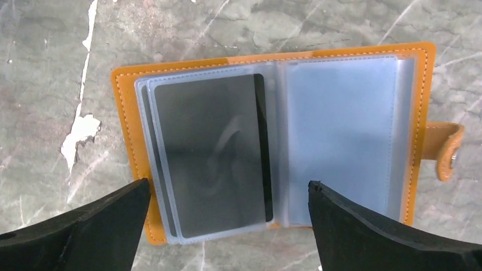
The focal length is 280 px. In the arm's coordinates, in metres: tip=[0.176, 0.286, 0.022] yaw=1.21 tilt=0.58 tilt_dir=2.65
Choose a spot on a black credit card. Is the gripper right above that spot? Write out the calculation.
Black credit card: at (210, 153)
Spot straight below the gripper: (226, 185)
Offset right in the picture: about -0.007 m
Offset up in the picture: about 0.019 m
Picture right, in the arm's axes = (cos(yaw), sin(yaw)) = (cos(1.21), sin(1.21)) = (0.353, 0.936)
Picture up, in the arm's axes = (-sin(yaw), cos(yaw)) = (-0.936, 0.353)
Move = offset right * picture right + offset up * picture up = -0.007 * (0.353, 0.936) + 0.019 * (-0.936, 0.353) = (-0.020, 0.000) m
Target = tip + move = (0.176, 0.286) + (-0.020, 0.000) = (0.156, 0.286) m
Length of the move = sqrt((-0.020)^2 + 0.000^2) = 0.02000 m
Lined up (within 0.02 m)? 0.02000 >= 0.02, so no
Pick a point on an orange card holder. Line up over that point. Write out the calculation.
Orange card holder: at (345, 127)
Spot straight below the gripper: (226, 185)
Offset right in the picture: about 0.062 m
Offset up in the picture: about 0.031 m
Picture right, in the arm's axes = (cos(yaw), sin(yaw)) = (cos(1.21), sin(1.21)) = (0.353, 0.936)
Picture up, in the arm's axes = (-sin(yaw), cos(yaw)) = (-0.936, 0.353)
Move = offset right * picture right + offset up * picture up = 0.062 * (0.353, 0.936) + 0.031 * (-0.936, 0.353) = (-0.007, 0.069) m
Target = tip + move = (0.176, 0.286) + (-0.007, 0.069) = (0.169, 0.355) m
Length of the move = sqrt((-0.007)^2 + 0.069^2) = 0.069 m
Lined up already (within 0.02 m)? 0.069 >= 0.02, so no
